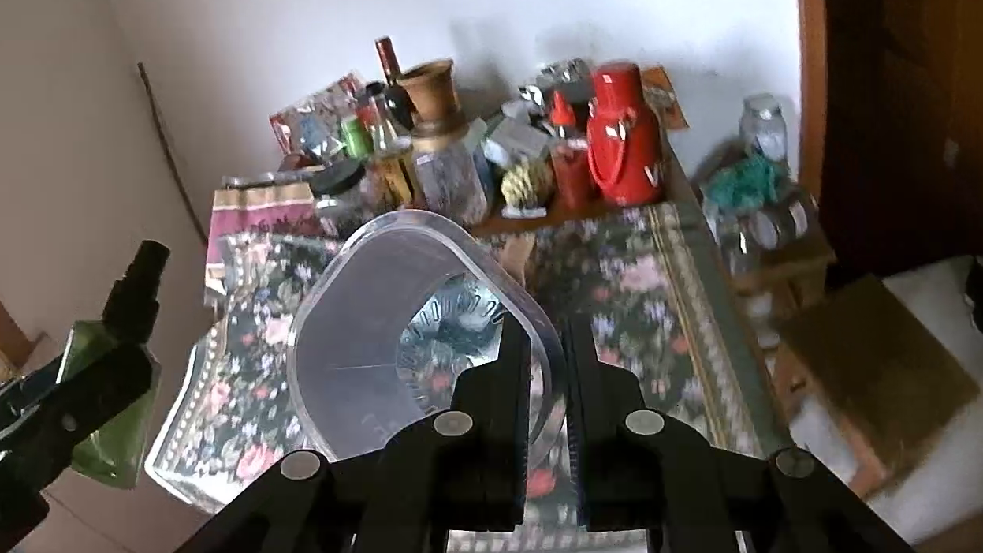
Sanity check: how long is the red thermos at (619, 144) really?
19.4 cm
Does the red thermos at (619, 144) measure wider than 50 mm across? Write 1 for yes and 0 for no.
1
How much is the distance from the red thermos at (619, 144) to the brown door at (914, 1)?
142.7 cm
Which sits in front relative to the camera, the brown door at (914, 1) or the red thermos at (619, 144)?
the red thermos
